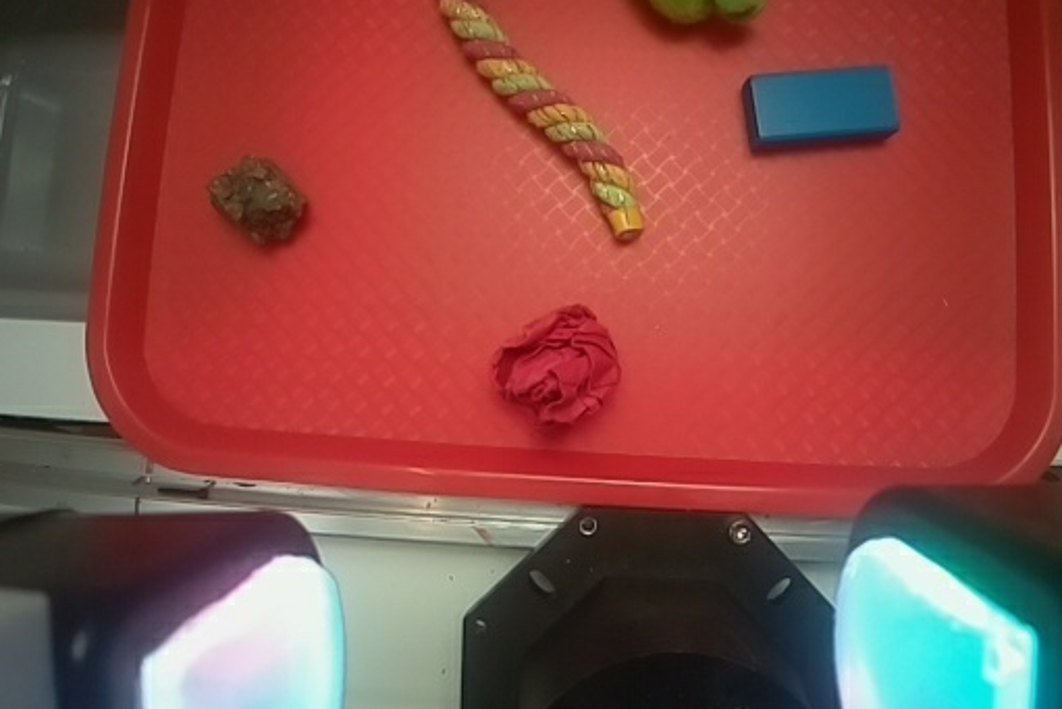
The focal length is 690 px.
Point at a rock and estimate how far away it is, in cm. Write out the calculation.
Position in the image: (256, 198)
Edges: (226, 168), (294, 236)
Span in pixels = sqrt((294 - 226)^2 + (236 - 168)^2) = 96 px
True span ≈ 3.8 cm
Depth = focal length * true span / span in pixels = 690 * 3.8 / 96 = 27.3 cm
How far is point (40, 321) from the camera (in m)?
0.302
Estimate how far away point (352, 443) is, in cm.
28.2
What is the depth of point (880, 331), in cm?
28.5
